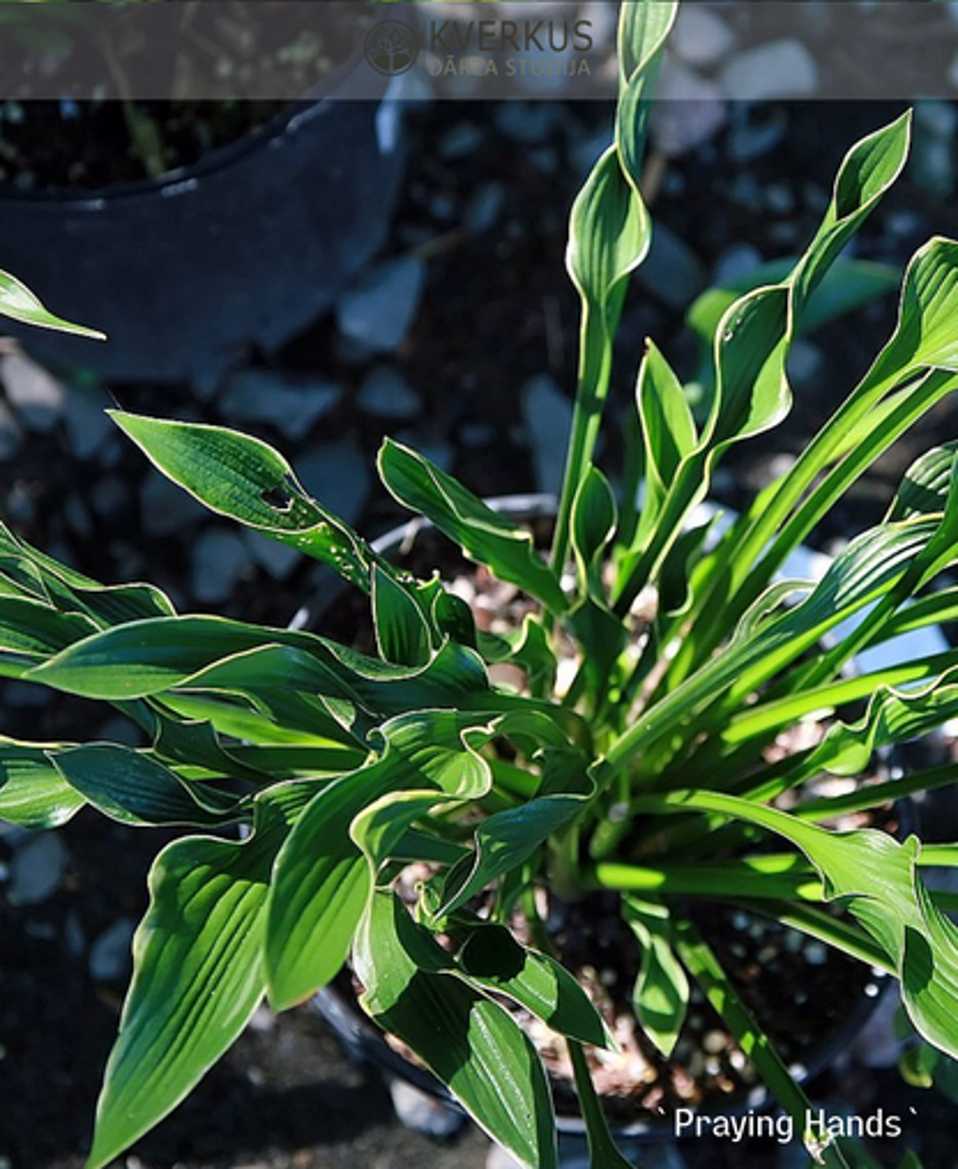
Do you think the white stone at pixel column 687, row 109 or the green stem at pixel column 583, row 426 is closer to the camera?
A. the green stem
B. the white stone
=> A
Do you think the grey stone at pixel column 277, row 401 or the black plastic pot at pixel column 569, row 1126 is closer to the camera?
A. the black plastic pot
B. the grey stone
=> A
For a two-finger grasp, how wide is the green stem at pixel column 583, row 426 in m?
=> 0.008 m
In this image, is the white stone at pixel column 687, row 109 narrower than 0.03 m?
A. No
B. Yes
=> A
